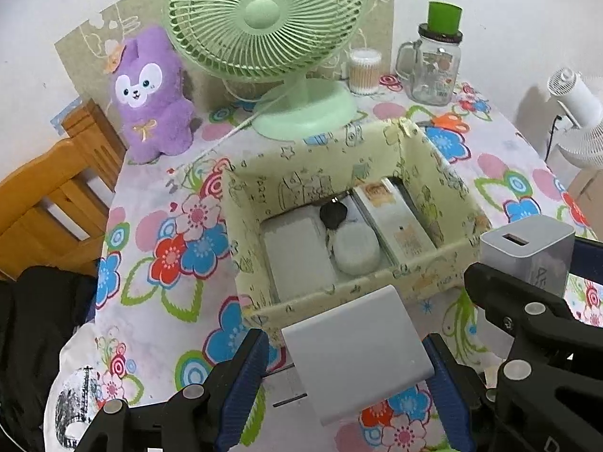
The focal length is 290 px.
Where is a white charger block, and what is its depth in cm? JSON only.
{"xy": [359, 353], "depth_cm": 9.8}
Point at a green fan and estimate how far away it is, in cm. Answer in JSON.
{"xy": [245, 22], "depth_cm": 20.0}
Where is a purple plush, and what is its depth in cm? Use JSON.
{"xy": [147, 80], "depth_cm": 30.1}
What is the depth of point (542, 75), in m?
0.563
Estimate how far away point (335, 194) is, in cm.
32.4
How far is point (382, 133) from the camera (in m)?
0.273
